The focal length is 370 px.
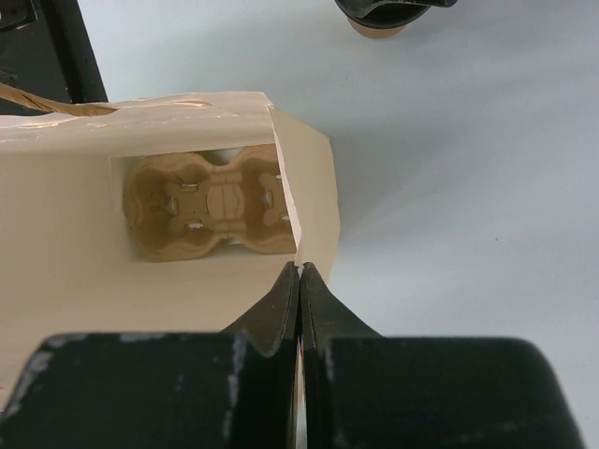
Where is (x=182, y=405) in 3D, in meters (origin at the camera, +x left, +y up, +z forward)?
(0.010, -0.015, 0.031)

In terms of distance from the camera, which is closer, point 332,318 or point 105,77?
point 332,318

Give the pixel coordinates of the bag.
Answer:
(315, 187)

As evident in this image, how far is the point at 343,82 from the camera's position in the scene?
367 millimetres

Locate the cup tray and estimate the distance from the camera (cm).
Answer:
(211, 205), 34.8 cm

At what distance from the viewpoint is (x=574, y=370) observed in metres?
0.392

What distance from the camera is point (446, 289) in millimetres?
393

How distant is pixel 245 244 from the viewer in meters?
0.352

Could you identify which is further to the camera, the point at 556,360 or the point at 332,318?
the point at 556,360

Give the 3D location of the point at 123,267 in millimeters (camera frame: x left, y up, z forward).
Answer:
(168, -41, 346)

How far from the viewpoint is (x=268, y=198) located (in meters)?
0.351

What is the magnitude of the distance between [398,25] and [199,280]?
0.261 meters

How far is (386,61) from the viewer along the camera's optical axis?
14.08 inches

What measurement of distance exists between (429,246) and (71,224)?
34.0cm

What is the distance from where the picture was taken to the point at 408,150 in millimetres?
371

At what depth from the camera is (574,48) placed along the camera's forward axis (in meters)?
0.334

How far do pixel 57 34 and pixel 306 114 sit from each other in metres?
0.290

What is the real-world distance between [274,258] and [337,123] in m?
0.151

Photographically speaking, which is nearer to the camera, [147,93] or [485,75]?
[485,75]
